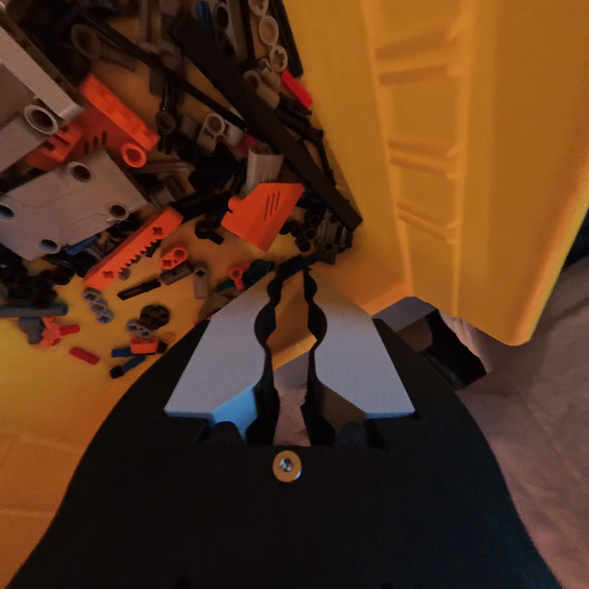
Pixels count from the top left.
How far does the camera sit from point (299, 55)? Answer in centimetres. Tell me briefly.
Point (299, 55) is at a depth of 9.7 cm.
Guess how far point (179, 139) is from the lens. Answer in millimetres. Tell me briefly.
Point (179, 139) appears at a camera distance of 99 mm.
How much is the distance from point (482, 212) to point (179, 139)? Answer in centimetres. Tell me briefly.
The Euclidean distance from point (482, 212) to point (179, 139) measures 11.0 cm.
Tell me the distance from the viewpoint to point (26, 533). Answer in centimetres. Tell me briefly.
In this image, the depth of point (26, 533) is roughly 10.1 cm.
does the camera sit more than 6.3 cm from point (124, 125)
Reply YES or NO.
YES
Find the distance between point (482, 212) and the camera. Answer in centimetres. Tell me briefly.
The distance between the lens and point (482, 212) is 6.9 cm.
